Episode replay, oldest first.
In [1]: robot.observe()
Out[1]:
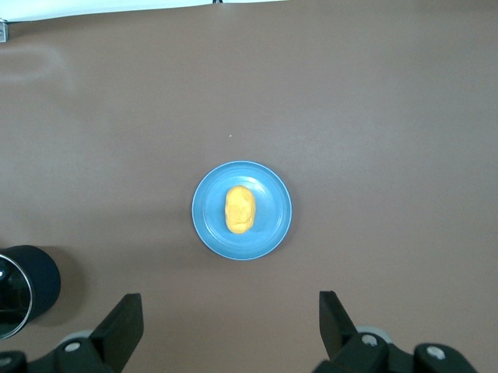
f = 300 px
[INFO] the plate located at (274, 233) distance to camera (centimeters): 60.4
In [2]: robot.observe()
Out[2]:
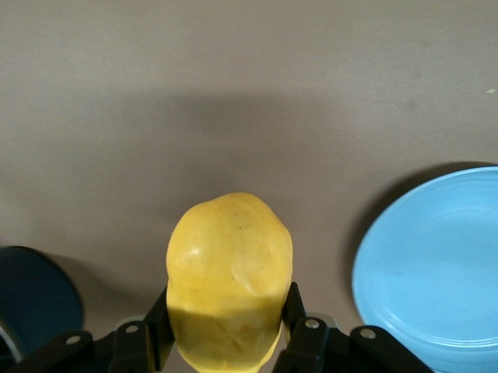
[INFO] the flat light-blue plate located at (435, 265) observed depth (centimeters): 26.6
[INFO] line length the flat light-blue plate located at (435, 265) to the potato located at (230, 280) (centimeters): 23.1
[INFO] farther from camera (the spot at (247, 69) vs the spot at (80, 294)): spot at (80, 294)
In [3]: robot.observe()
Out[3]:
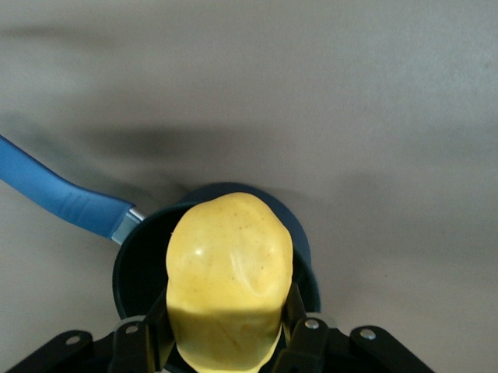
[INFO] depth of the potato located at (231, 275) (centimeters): 11.5
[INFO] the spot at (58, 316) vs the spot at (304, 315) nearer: spot at (304, 315)
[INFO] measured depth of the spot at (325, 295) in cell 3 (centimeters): 31.3
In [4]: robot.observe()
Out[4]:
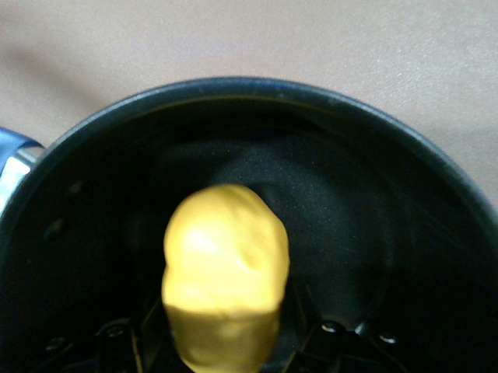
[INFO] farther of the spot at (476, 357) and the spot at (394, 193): spot at (394, 193)
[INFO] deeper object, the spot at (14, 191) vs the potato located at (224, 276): potato located at (224, 276)
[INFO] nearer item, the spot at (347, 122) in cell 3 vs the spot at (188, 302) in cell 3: spot at (188, 302) in cell 3
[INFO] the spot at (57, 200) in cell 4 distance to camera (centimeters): 10.5
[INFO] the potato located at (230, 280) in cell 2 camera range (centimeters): 11.4
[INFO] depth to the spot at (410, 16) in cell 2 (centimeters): 22.6
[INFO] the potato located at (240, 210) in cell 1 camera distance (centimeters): 55.7
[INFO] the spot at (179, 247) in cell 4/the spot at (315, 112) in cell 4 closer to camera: spot at (315, 112) in cell 4
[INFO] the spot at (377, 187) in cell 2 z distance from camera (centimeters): 26.4
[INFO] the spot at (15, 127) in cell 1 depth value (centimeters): 63.8
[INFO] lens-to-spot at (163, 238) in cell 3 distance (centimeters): 29.5
